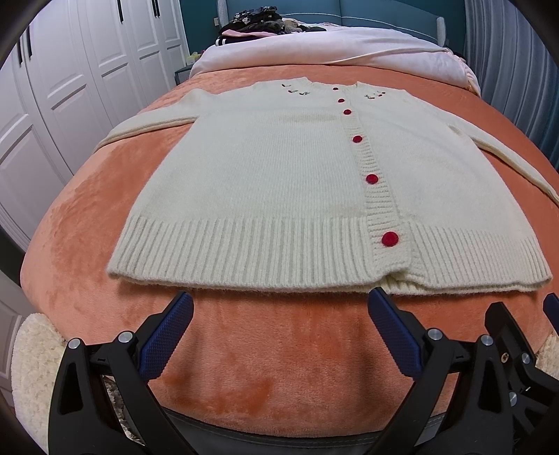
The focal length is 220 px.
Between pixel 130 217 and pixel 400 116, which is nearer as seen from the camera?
pixel 130 217

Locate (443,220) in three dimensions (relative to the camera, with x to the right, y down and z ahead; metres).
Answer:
(0.148, -0.007, 0.153)

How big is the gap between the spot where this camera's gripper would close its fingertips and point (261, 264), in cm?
1.8

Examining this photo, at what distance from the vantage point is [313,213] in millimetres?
168

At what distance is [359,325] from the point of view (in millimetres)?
119

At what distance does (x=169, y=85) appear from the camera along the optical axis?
1.291m

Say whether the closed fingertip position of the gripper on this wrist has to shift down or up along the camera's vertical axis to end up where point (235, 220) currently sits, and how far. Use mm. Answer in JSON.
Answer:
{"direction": "up", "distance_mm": 41}

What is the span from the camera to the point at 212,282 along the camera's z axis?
131mm

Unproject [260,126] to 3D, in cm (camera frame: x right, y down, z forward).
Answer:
(-2.7, -14.0, 27.4)

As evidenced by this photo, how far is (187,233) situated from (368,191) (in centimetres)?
15.7

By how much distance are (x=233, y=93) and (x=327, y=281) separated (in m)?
0.456

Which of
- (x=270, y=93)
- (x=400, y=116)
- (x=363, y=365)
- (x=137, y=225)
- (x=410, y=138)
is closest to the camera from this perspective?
(x=363, y=365)

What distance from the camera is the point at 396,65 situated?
694mm

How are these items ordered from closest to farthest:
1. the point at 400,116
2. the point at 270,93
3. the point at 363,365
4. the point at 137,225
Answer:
the point at 363,365 < the point at 137,225 < the point at 400,116 < the point at 270,93

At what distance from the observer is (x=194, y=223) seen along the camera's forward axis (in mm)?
167

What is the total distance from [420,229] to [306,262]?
10.0 cm

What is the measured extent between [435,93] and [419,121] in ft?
1.641

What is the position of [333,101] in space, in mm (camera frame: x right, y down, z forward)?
(98, -230, 335)

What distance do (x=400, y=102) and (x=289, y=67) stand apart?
515 millimetres

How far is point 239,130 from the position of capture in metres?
0.271

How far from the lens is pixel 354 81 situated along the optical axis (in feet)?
1.653

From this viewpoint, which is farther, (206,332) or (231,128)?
(231,128)

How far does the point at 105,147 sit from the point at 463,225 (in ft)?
2.067

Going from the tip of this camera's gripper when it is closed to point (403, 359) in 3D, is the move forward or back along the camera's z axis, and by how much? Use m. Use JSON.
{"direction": "back", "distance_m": 0.067}

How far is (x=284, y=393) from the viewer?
98 mm

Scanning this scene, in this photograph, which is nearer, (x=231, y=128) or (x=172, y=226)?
(x=172, y=226)

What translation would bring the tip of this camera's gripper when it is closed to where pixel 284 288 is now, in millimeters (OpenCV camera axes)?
(3, 2, -3)
